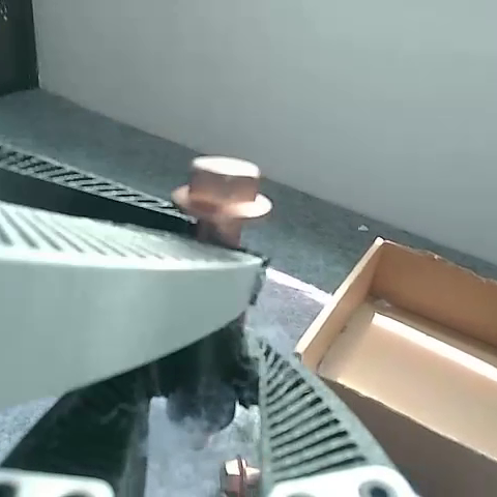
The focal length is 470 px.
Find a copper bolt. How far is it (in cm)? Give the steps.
Pixel: (222, 196)
Edge pixels: (198, 223), (251, 163)
Apparent span = √((251 - 198)² + (223 - 163)²) = 80 px
Real span ≈ 1.6 cm
Depth = focal length · real span / apparent span = 470 · 1.6 / 80 = 9.4 cm
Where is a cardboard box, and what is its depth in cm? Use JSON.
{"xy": [435, 351], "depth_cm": 32.0}
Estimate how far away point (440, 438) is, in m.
0.202
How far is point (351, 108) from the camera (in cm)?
45.9
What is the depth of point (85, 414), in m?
0.089
